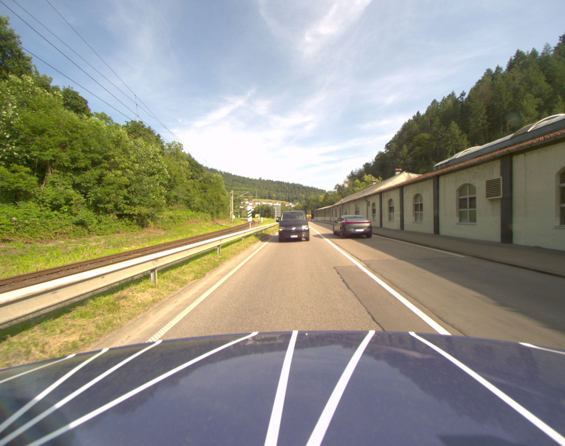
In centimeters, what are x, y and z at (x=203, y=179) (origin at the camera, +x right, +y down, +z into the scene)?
(-2193, -1221, 6497)

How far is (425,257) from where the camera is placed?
331 inches

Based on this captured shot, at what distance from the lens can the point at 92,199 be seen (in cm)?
1944

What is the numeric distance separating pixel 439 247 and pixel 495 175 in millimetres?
4158

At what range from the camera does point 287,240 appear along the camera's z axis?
530 inches

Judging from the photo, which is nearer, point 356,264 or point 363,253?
point 356,264

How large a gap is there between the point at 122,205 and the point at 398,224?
26005 mm

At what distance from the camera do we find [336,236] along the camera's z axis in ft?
59.0

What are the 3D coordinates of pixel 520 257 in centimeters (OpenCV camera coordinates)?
(811, 119, 723)

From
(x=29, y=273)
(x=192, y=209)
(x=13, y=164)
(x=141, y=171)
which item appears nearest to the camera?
(x=29, y=273)

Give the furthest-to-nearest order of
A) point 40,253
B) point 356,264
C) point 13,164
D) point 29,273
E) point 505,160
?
point 13,164 → point 40,253 → point 29,273 → point 505,160 → point 356,264

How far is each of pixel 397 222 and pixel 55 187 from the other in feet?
89.0

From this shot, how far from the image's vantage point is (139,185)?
24.1 m

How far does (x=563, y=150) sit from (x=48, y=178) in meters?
31.3

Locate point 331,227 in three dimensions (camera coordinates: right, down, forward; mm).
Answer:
(7021, 567, 31747)

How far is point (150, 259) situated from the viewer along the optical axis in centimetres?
1002

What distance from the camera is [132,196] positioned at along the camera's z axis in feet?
74.8

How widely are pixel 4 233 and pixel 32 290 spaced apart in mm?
10947

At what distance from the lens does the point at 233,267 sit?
7912 millimetres

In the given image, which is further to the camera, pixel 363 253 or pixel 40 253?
pixel 40 253

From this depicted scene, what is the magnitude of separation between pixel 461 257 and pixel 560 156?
4.81 metres

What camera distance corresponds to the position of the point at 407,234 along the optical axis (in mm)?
16870

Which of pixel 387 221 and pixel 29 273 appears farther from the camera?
pixel 387 221
